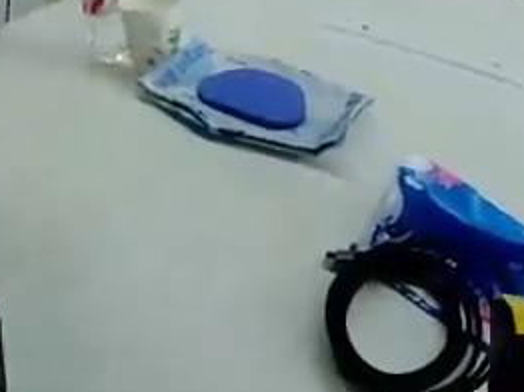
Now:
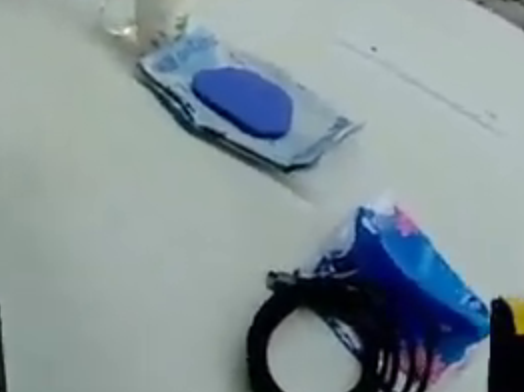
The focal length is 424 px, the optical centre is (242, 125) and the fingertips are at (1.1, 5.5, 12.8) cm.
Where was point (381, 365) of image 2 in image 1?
[464, 320]
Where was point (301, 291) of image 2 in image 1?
[363, 265]
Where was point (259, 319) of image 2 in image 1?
[330, 301]
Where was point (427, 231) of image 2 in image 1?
[467, 180]
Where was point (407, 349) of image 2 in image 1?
[484, 297]
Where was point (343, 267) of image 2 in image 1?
[397, 231]
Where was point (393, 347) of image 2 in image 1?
[470, 299]
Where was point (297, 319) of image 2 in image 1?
[368, 293]
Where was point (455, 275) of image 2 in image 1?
[507, 216]
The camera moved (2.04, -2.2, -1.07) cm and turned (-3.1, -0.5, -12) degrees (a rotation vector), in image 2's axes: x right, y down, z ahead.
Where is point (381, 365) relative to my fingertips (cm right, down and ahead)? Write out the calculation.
In image 1: (464, 320)
Lens distortion: too large to triangulate
Estimated depth: about 22.8 cm
Right of the camera: about 8.8 cm
Down from the camera: about 15.3 cm
From the fingertips = (right, down, depth) - fingertips = (8.8, 15.3, 22.8) - (1.1, 5.5, 12.8) = (7.7, 9.8, 10.0) cm
If I closed now, would that point be between the fingertips? no
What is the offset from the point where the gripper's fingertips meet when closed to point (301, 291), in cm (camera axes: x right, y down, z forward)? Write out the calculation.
In image 1: (363, 265)
Lens distortion: too large to triangulate
Estimated depth: about 25.9 cm
Right of the camera: about 3.8 cm
Down from the camera: about 10.8 cm
From the fingertips = (right, down, depth) - fingertips = (3.8, 10.8, 25.9) - (1.1, 5.5, 12.8) = (2.7, 5.3, 13.1) cm
If I closed now, would that point be between the fingertips? no
